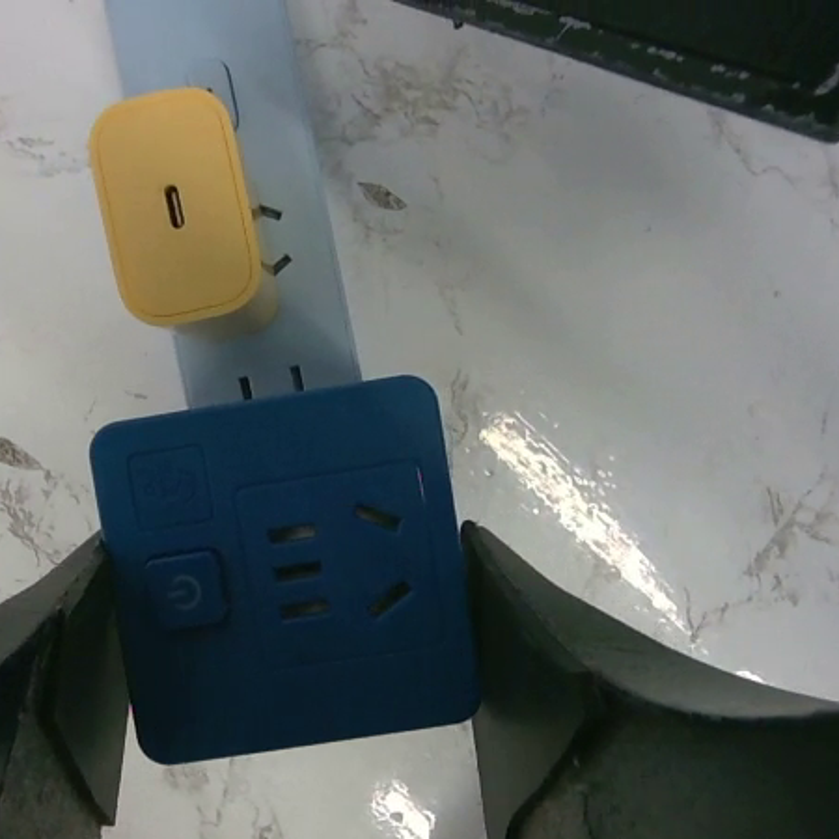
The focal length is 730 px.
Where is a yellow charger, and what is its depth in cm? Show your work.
Pixel: (178, 209)
Opposite edges: (107, 237), (251, 199)
Span in pixels = √((251 - 107)² + (237 - 199)²) = 149 px
True span ≈ 2.8 cm
Distance = focal length × true span / span in pixels = 730 × 2.8 / 149 = 13.7 cm
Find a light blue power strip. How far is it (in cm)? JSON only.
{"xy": [232, 47], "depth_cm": 20.2}
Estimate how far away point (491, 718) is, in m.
0.123
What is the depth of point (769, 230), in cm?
19.5
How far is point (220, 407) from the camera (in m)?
0.123
